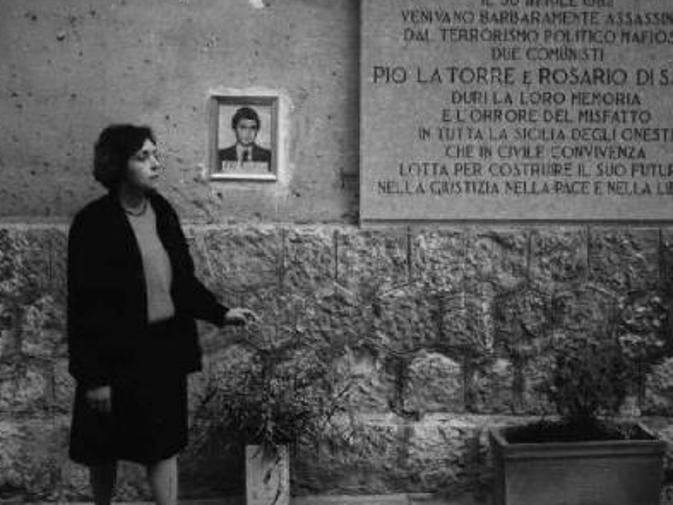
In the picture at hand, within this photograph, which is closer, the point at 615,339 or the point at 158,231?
the point at 158,231

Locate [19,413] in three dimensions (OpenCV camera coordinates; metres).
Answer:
(-1.66, 0.85, 4.83)

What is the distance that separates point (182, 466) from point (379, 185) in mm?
1820

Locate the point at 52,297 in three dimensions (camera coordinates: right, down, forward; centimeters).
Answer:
(-148, 23, 480)

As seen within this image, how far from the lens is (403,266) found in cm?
479

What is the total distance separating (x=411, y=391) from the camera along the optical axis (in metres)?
4.81

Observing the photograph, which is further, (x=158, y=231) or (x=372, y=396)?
(x=372, y=396)

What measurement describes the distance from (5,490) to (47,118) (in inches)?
77.0

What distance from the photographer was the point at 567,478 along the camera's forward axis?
4.27 m

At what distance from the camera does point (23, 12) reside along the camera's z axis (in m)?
4.80

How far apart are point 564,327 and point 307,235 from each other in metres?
1.47

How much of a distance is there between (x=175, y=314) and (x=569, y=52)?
247 centimetres

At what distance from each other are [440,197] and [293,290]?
3.04ft

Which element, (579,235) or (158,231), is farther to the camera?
(579,235)

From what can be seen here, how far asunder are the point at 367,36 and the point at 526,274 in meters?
1.52

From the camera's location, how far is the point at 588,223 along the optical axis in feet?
15.7

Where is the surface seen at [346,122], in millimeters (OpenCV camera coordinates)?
(57, -693, 4804)

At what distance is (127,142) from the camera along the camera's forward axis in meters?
3.86

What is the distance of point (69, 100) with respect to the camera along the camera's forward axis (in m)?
4.81

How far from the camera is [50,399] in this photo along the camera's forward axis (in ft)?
15.8

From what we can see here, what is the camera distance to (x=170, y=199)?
482cm
